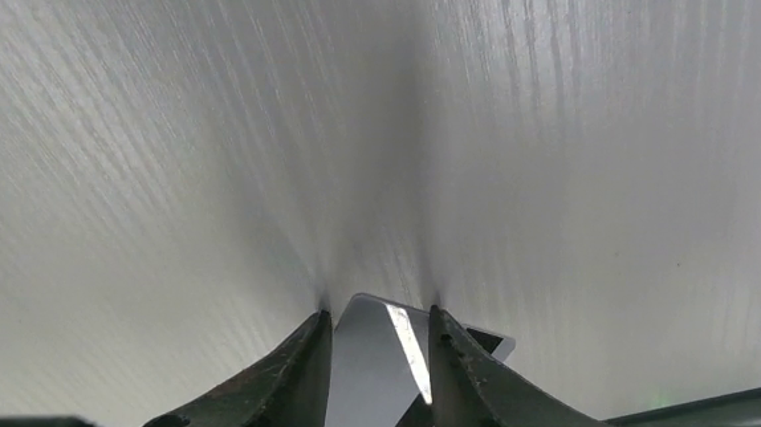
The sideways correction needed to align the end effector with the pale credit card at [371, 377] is 3 mm left.
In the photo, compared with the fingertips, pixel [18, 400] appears lower.
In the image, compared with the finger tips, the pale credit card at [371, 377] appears lower.
